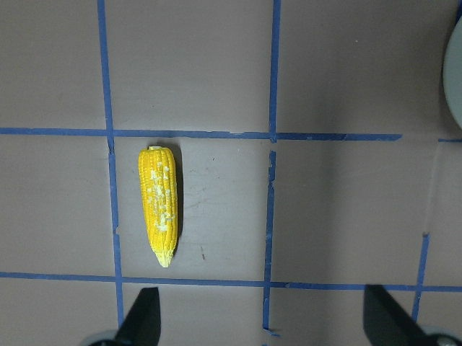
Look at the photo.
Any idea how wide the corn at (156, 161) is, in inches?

The corn at (156, 161): about 2 inches.

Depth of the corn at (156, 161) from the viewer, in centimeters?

I'd estimate 45 centimeters.

